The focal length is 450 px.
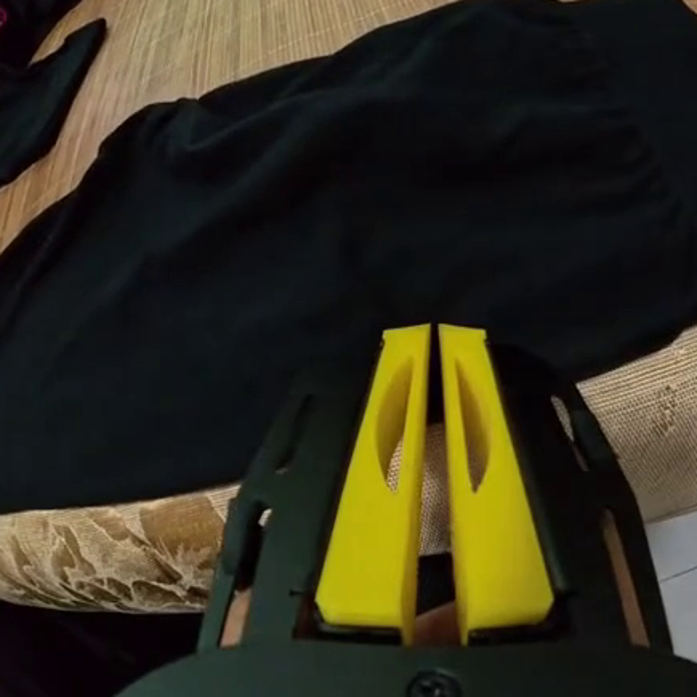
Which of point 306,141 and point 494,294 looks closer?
point 494,294

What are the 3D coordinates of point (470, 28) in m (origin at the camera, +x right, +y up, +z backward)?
(0.067, 0.200, -0.230)

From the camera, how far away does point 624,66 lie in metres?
0.194

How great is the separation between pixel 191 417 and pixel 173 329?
0.193 feet

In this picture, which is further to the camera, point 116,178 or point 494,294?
point 116,178

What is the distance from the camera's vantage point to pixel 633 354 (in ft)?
0.584

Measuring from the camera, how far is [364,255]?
235mm

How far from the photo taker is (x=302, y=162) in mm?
252

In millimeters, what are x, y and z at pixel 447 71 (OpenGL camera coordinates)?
(52, 162, -229)

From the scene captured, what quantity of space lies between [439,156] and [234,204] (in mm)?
132

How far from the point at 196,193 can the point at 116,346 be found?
120 mm

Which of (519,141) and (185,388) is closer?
(519,141)

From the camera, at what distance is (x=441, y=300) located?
21.5 cm

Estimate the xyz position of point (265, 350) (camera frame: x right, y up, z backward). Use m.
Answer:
(-0.047, -0.001, -0.251)

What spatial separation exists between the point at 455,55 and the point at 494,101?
0.044 metres

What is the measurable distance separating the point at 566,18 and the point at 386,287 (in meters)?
0.209

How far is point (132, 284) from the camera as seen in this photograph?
0.306 metres

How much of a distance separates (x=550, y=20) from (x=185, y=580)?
0.443m

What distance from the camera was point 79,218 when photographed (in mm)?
353

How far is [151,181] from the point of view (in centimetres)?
32.6

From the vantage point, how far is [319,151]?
246 mm
